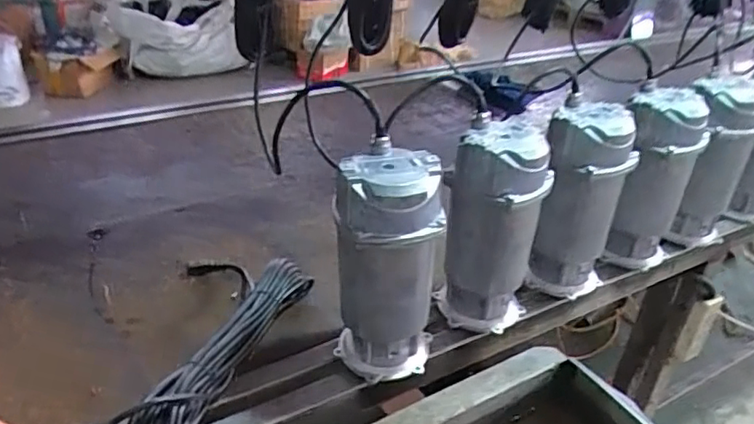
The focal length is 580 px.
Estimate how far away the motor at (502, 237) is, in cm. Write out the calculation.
Edges: (512, 118), (463, 329)
Actual size ≈ 31.2 cm
Size in the image = √((512 − 463)² + (329 − 118)²) = 217 px
Depth = focal length × actual size ÷ size in the image = 580 × 31.2 ÷ 217 = 83.4 cm
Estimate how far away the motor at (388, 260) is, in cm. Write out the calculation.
Edges: (386, 135), (390, 380)
Actual size ≈ 31.6 cm
Size in the image = √((390 − 386)² + (380 − 135)²) = 245 px
Depth = focal length × actual size ÷ size in the image = 580 × 31.6 ÷ 245 = 74.8 cm
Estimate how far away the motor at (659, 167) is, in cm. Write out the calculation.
Edges: (673, 87), (645, 268)
Actual size ≈ 30.3 cm
Size in the image = √((673 − 645)² + (268 − 87)²) = 183 px
Depth = focal length × actual size ÷ size in the image = 580 × 30.3 ÷ 183 = 96.0 cm
